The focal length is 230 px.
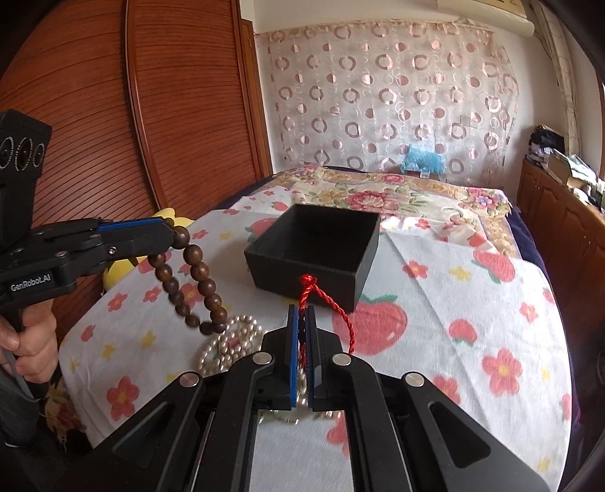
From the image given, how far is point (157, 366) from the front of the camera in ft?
0.653

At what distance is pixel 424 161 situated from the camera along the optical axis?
1642 mm

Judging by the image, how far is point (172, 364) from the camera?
7.96 inches

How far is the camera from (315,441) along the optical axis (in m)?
0.137

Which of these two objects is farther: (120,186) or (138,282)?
(120,186)

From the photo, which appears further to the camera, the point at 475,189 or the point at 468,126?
the point at 468,126

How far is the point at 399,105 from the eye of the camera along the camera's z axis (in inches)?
60.06

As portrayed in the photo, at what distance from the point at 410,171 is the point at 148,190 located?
1771 millimetres

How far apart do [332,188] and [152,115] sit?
99.2 cm

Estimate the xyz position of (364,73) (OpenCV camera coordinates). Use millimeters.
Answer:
(528, -1520, 1466)

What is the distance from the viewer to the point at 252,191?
1188 mm

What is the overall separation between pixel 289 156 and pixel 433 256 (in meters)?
2.216

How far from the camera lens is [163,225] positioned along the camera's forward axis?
0.121m

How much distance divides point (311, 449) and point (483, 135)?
218.7cm

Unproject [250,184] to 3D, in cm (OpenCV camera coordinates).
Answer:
(-31.1, -43.4, 135.7)

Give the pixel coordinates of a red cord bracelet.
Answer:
(321,299)

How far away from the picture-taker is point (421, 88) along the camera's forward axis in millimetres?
1342

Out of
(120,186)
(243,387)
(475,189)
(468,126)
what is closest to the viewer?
(243,387)
